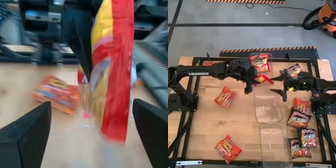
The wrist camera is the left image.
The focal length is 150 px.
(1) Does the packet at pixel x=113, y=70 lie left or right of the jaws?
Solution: The answer is right.
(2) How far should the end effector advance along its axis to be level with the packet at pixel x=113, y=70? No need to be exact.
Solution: 0.01 m in the pointing direction.
